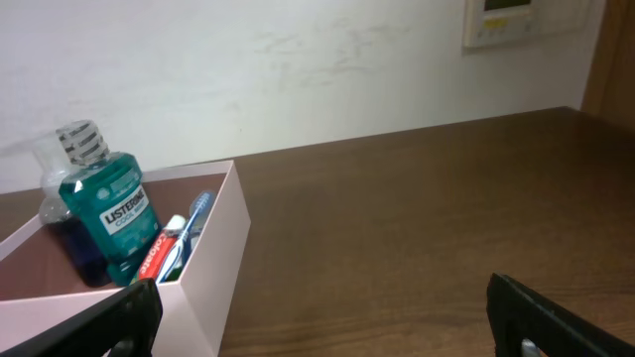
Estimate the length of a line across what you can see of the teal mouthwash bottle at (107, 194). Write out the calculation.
Real size ≈ 14.9 cm
Edges: (66, 126), (145, 255)
Size in the image = √((145 − 66)² + (255 − 126)²) = 151 px
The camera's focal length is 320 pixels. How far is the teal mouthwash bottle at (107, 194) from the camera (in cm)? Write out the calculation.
Depth = focal length × real size / size in the image = 320 × 14.9 / 151 = 31.6 cm
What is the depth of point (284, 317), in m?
0.29
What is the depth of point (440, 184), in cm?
45.3
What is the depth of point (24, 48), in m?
0.52
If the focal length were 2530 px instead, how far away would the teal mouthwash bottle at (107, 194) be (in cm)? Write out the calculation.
Depth = focal length × real size / size in the image = 2530 × 14.9 / 151 = 249.6 cm
